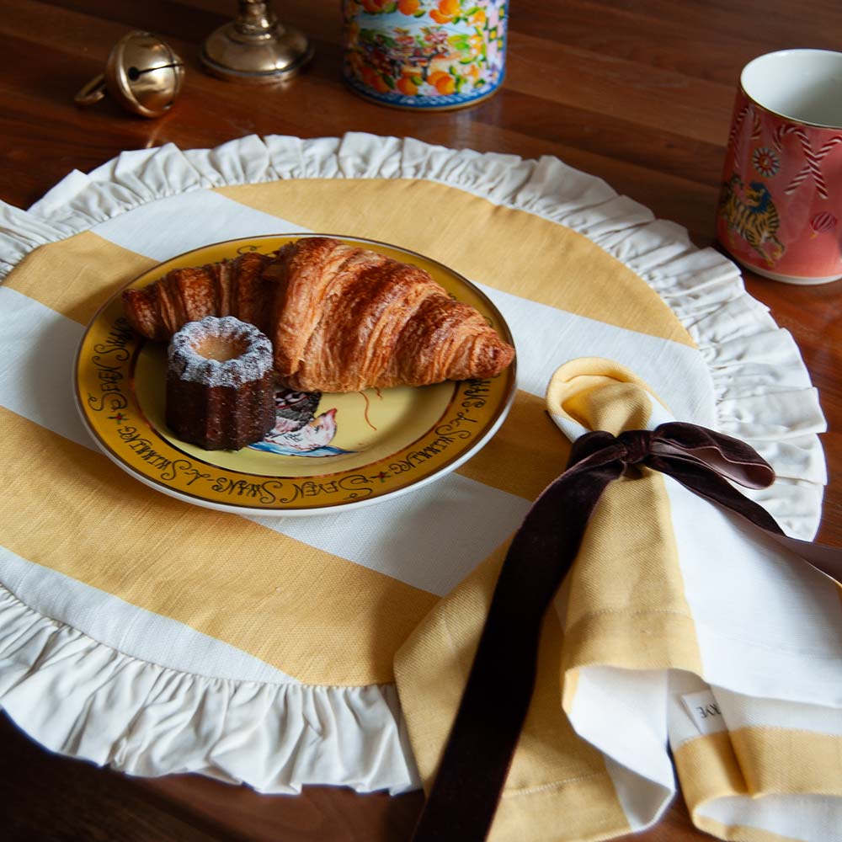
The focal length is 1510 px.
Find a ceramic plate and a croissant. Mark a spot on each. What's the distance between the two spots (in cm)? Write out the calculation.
Ceramic plate: at (307, 423), depth ≈ 71.1 cm
Croissant: at (332, 317), depth ≈ 71.1 cm
Gap across the image ≈ 5.1 cm
Depth gap = 71.1 - 71.1 = 0.0 cm
Total distance = sqrt(gap across the image^2 + depth gap^2) = sqrt(5.1^2 + 0.0^2) = 5.1 cm
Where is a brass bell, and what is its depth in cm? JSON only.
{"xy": [138, 76], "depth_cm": 91.0}
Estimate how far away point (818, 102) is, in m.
0.827
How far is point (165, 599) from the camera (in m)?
0.630
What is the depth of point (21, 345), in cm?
74.6
